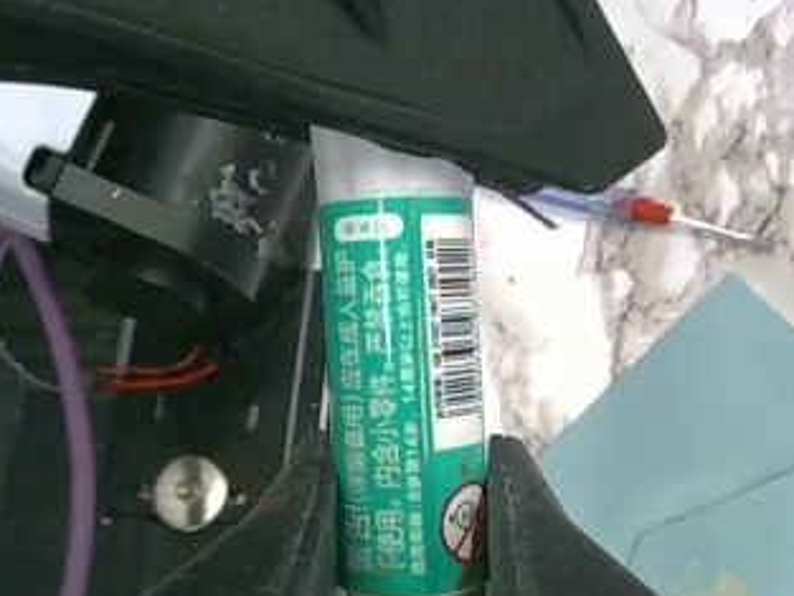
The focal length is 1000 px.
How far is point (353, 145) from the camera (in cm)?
11.4
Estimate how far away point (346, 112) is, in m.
0.11
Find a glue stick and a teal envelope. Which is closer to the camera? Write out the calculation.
Glue stick: pixel (397, 214), depth ≈ 11.4 cm
Teal envelope: pixel (729, 467), depth ≈ 39.9 cm
Depths: 11.4 < 39.9
Closer: glue stick
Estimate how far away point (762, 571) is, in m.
0.39
